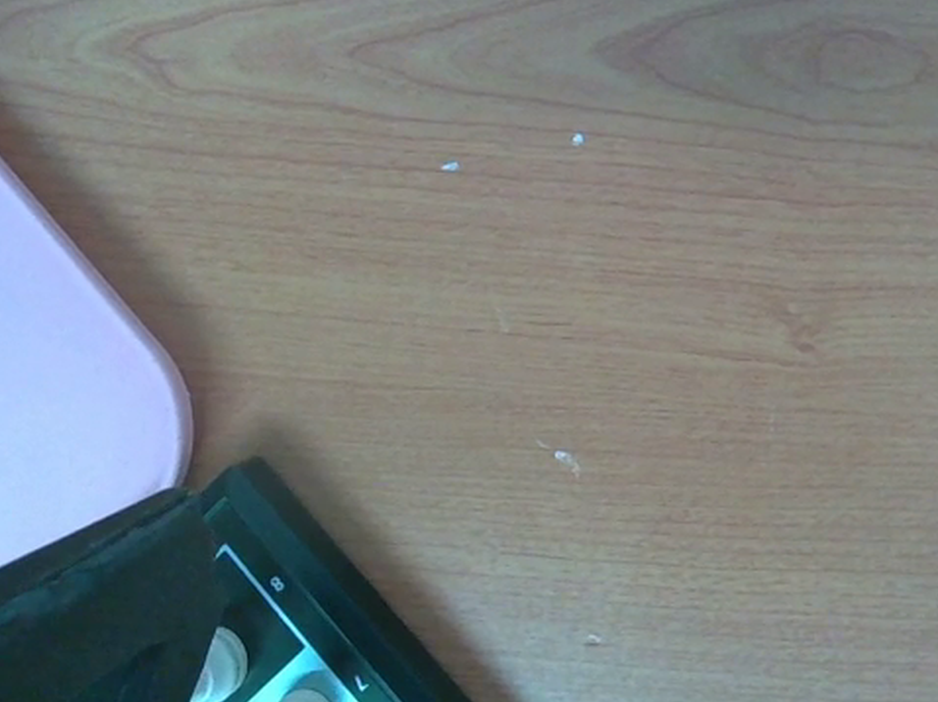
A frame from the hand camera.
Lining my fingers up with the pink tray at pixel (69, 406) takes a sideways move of 15 cm left.
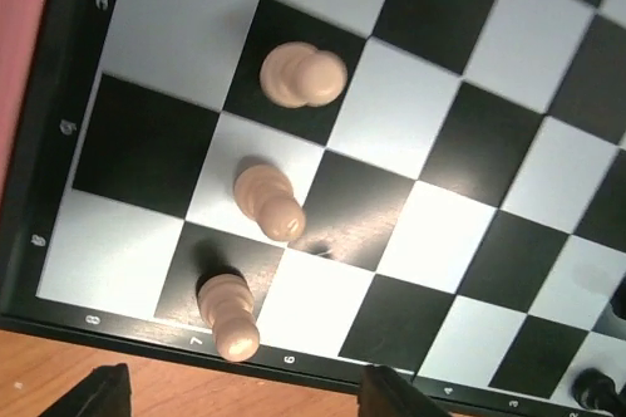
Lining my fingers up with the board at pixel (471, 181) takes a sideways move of 7 cm right.
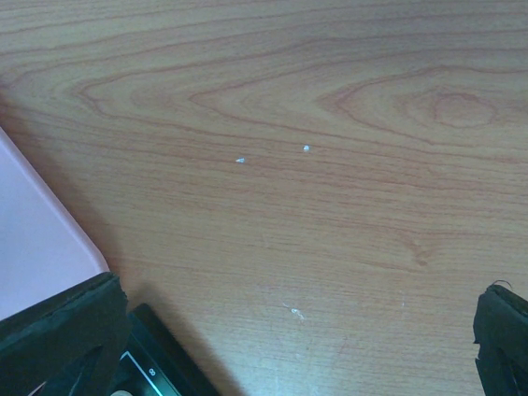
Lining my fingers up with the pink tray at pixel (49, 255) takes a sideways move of 15 cm left.
